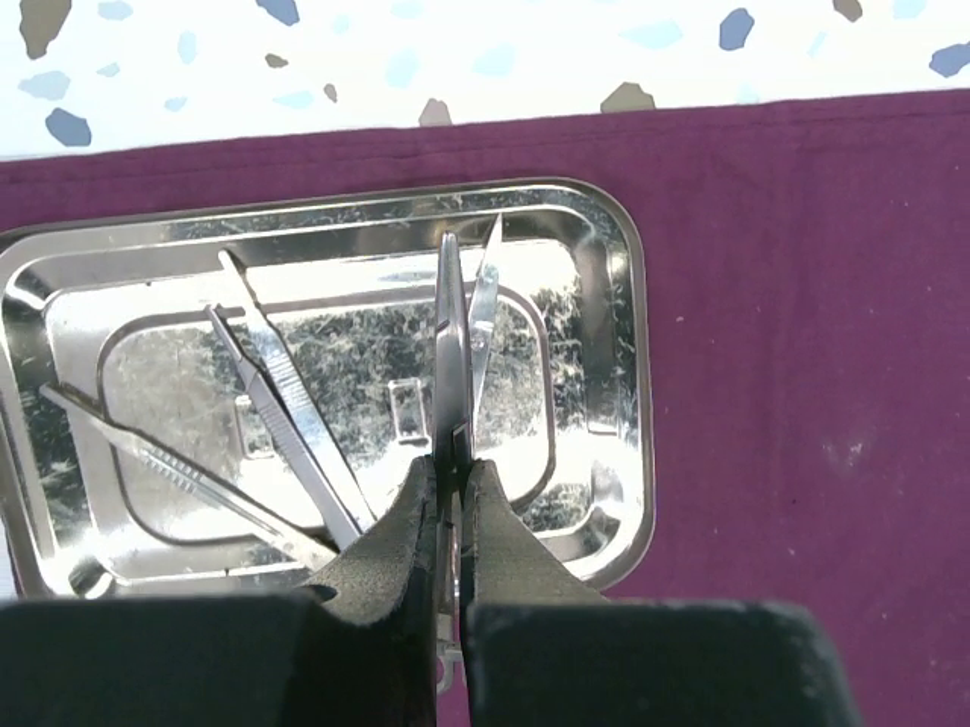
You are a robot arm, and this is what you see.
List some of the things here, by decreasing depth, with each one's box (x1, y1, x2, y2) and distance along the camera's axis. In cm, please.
- silver scalpel: [39, 385, 335, 571], 23.5 cm
- purple cloth: [0, 92, 970, 727], 23.1 cm
- silver scalpel: [205, 306, 362, 551], 22.8 cm
- silver scalpel: [218, 250, 376, 532], 22.5 cm
- silver scalpel: [468, 214, 503, 421], 22.3 cm
- metal tray: [0, 180, 653, 598], 21.6 cm

